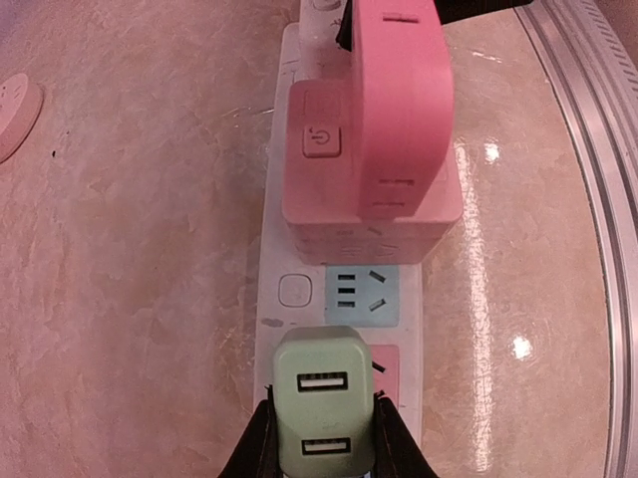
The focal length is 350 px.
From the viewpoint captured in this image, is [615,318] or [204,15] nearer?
[615,318]

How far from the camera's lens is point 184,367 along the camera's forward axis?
0.605 feet

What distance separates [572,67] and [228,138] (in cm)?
29.1

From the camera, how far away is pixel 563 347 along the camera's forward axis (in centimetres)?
16.7

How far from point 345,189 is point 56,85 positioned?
1.198 ft

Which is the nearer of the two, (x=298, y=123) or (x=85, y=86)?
(x=298, y=123)

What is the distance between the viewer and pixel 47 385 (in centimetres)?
18.6

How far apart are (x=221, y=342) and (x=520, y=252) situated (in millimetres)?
181

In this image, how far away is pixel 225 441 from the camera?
0.170m

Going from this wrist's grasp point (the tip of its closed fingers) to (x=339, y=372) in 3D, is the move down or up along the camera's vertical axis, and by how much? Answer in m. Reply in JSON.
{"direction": "up", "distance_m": 0.019}

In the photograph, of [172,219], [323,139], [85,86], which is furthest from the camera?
[85,86]

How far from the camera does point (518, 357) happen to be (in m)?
0.169

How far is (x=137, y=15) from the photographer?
29.2 cm

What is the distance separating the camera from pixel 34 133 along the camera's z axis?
0.258m

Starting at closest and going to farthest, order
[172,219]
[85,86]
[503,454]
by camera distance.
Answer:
[503,454] → [172,219] → [85,86]

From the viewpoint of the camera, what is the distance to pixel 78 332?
0.643 feet

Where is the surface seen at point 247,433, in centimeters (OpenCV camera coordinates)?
(-1.6, 4.4, 7.0)

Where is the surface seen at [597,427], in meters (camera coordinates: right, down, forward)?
(0.172, 0.117, 0.148)

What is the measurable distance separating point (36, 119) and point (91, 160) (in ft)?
0.415

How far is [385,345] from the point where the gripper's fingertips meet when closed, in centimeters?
6.2

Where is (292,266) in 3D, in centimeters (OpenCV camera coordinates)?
(-1.3, 1.3, 16.6)

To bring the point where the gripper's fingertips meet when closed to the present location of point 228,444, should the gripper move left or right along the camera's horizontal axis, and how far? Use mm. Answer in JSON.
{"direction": "left", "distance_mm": 52}

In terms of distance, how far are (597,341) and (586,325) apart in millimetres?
14

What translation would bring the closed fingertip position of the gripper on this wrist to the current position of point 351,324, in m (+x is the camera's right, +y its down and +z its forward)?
(0.013, -0.013, 0.060)

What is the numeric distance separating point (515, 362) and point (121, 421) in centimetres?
23.9

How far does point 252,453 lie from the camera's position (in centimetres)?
6.4

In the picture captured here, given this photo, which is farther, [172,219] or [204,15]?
[204,15]
